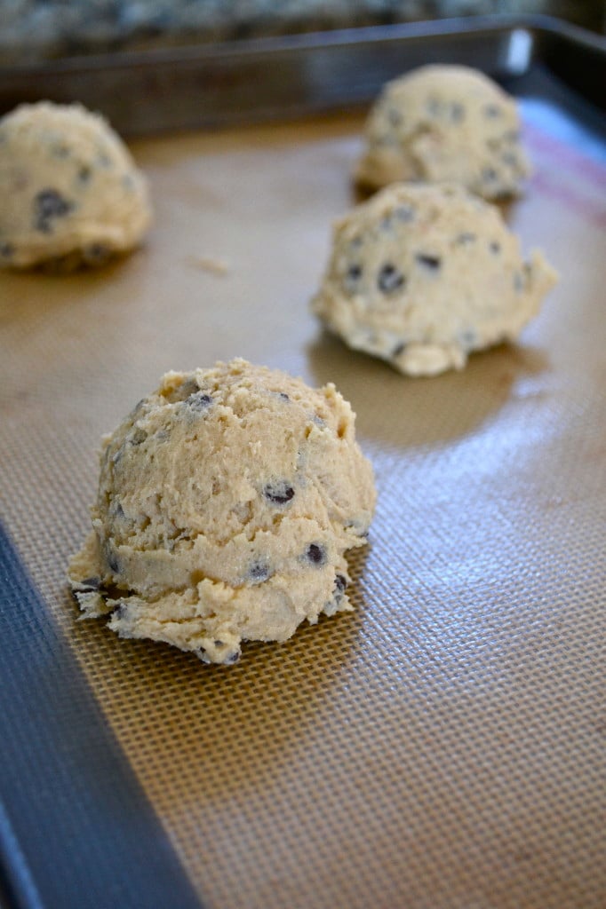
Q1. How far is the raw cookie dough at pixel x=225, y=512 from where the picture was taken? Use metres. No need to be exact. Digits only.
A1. 0.24

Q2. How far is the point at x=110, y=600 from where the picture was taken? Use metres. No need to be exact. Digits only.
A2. 0.25

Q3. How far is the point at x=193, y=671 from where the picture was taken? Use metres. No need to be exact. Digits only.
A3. 0.24

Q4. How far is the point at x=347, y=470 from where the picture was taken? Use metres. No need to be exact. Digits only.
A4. 0.26

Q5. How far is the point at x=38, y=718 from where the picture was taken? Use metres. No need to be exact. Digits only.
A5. 0.23

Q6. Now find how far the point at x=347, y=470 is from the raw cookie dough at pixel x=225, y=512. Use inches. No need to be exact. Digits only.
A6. 1

